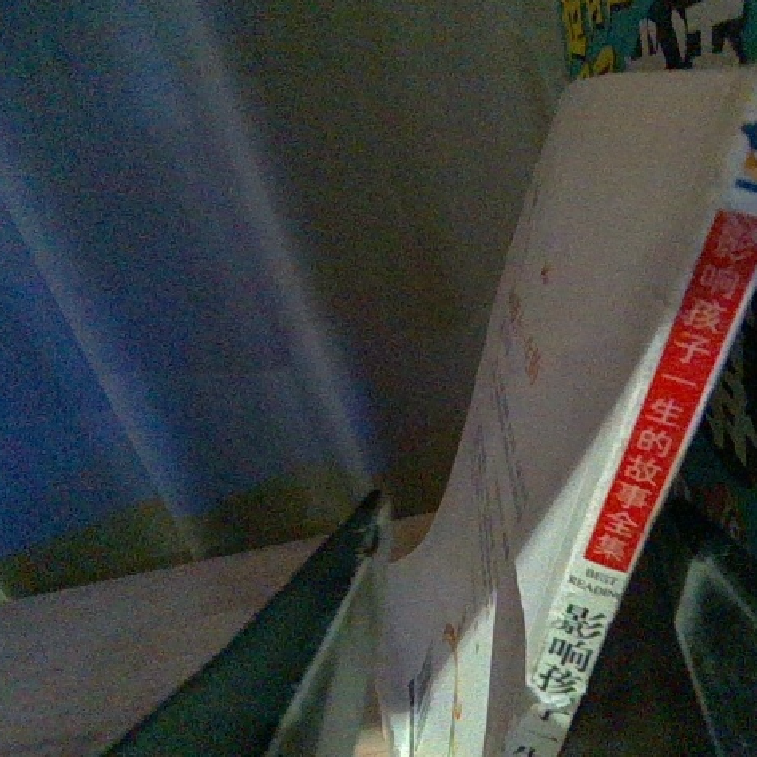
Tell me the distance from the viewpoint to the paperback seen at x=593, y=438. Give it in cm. roughly 7.9 centimeters
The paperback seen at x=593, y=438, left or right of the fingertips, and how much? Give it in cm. right by 0.7 centimeters
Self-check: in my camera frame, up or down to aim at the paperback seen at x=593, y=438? up
